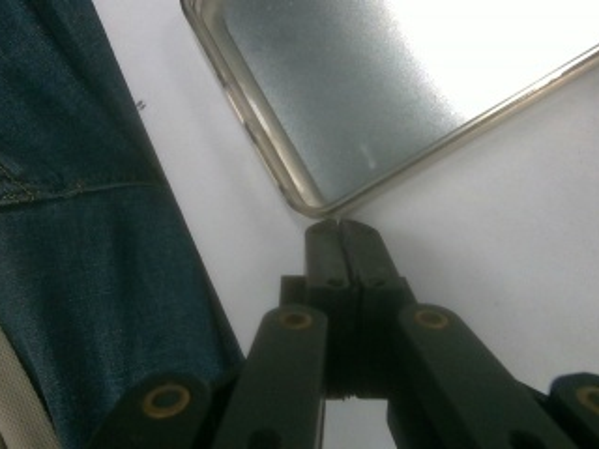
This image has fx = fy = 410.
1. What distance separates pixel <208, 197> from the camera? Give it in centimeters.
12.3 cm
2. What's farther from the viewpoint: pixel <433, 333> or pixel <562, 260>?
pixel <562, 260>
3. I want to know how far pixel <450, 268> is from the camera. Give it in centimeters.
10.4 cm
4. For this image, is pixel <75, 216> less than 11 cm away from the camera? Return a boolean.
false
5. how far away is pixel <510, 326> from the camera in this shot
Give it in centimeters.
10.1 cm
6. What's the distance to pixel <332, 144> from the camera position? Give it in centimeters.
11.1 cm
